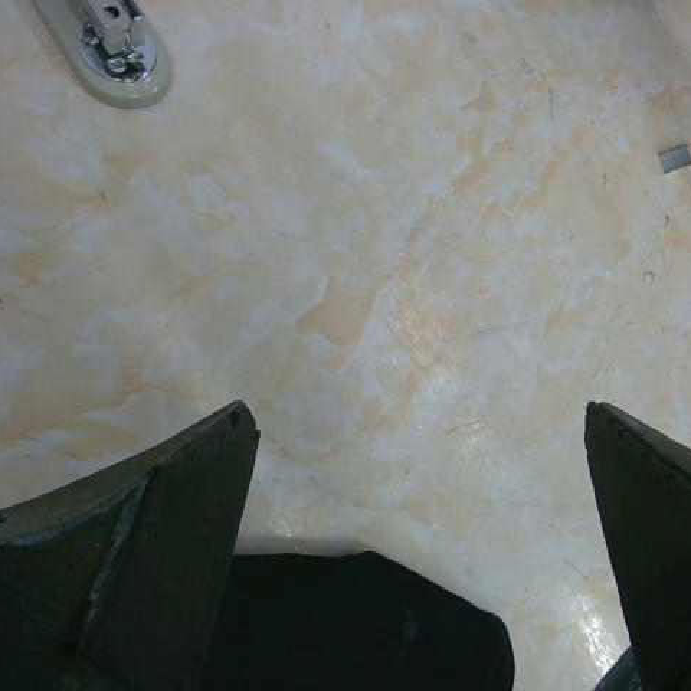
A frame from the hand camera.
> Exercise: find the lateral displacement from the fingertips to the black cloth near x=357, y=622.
2.6 cm left
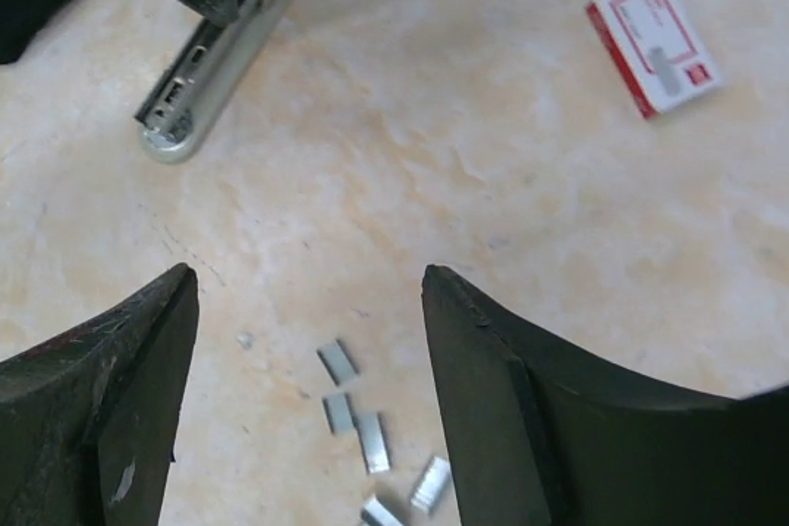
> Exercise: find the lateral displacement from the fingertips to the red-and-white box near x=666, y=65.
17.7 cm right
